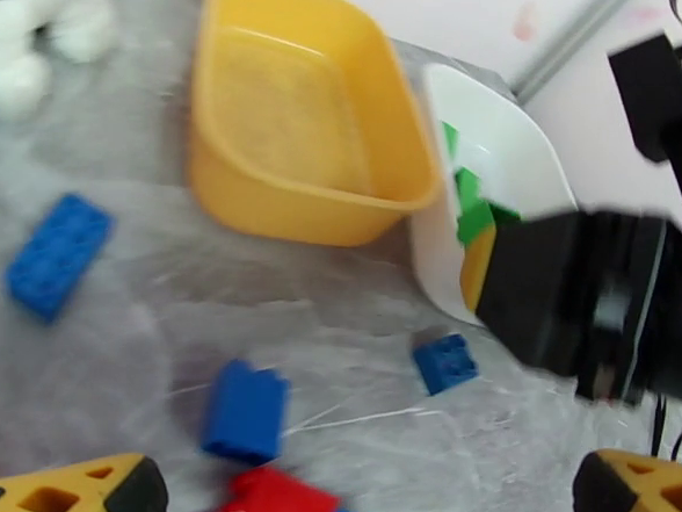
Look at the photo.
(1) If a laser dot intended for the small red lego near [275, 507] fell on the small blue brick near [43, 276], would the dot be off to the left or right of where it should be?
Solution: Left
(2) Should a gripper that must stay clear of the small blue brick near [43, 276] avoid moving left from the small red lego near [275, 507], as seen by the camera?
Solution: Yes
